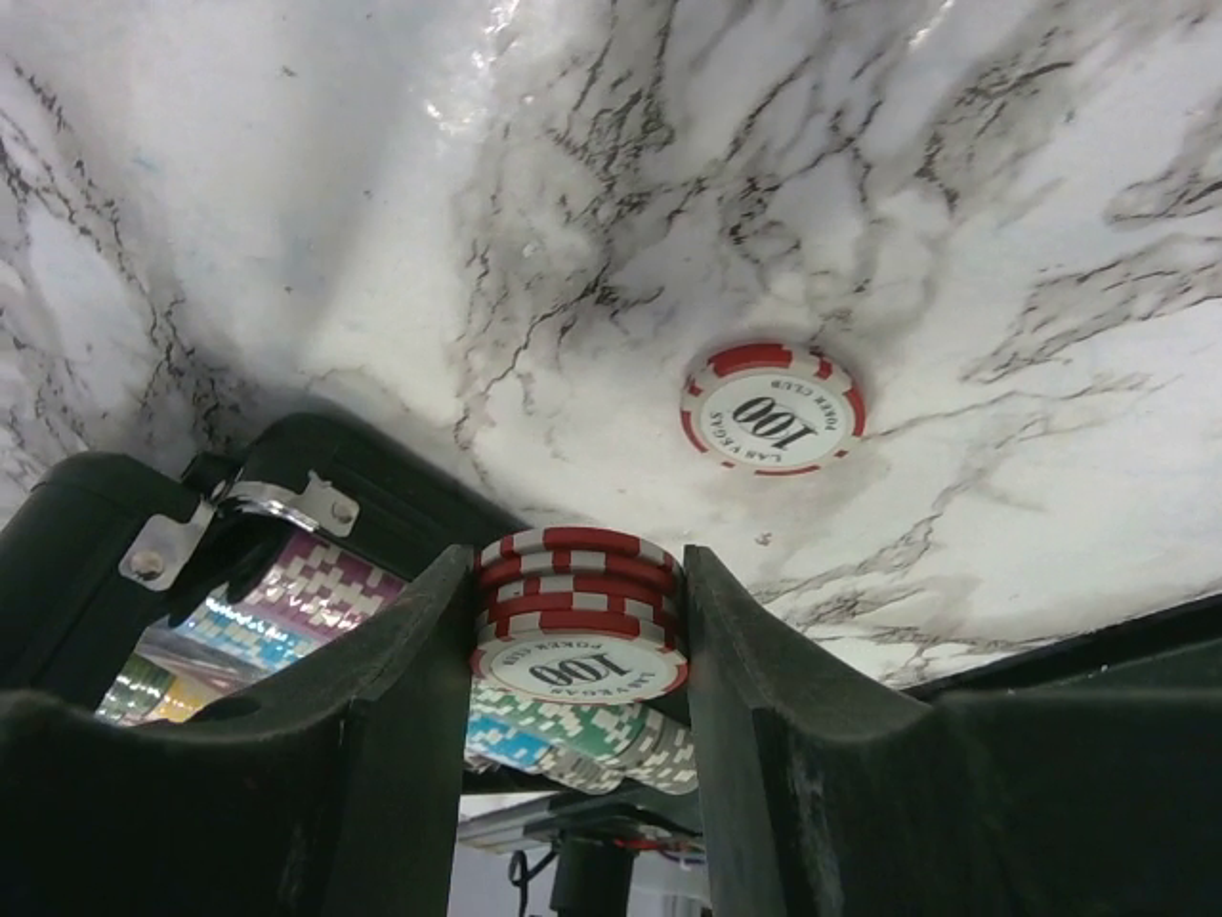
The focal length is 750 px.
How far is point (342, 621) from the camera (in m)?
0.199
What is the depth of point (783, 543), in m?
0.218
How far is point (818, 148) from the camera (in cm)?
12.0
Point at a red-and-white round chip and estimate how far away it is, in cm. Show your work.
Location: (770, 409)
Edges: (680, 408), (863, 408)
Span in pixels = 863 - 680 = 183 px
Physical span ≈ 3.9 cm
Depth = focal length * physical span / span in pixels = 750 * 3.9 / 183 = 16.0 cm
